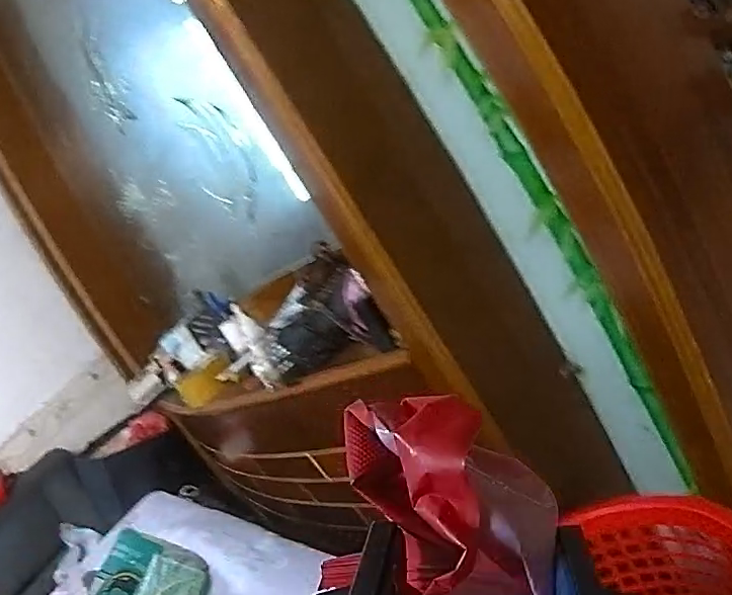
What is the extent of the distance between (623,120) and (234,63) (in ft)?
1.155

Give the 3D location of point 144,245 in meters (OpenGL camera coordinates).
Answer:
(-0.528, 0.133, -1.411)

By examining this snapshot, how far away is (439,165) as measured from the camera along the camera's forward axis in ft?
2.019

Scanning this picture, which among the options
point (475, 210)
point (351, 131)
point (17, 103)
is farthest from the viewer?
point (17, 103)

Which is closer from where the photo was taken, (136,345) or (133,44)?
(133,44)

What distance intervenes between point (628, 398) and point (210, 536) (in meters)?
0.534

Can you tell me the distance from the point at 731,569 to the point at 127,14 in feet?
3.490

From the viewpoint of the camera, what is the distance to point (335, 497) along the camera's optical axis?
0.912 m

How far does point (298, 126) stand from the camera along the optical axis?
539 millimetres

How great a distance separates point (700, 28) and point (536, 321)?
1.169 feet

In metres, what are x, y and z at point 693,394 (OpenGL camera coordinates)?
(0.228, -0.064, -0.389)

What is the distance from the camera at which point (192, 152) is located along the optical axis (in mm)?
989

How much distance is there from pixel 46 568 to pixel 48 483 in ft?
0.861

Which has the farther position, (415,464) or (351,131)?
(351,131)

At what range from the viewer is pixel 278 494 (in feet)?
3.460

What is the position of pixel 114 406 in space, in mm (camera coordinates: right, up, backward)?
(-882, -347, -2016)

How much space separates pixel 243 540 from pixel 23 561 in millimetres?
1344

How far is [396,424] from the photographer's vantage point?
12.0 cm

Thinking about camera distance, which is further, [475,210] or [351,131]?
[475,210]

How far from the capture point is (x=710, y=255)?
1.333ft

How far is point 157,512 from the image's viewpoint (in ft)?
3.119

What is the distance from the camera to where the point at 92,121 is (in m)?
1.228

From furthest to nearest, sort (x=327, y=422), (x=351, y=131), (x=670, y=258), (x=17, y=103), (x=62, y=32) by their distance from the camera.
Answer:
(x=17, y=103), (x=62, y=32), (x=327, y=422), (x=351, y=131), (x=670, y=258)
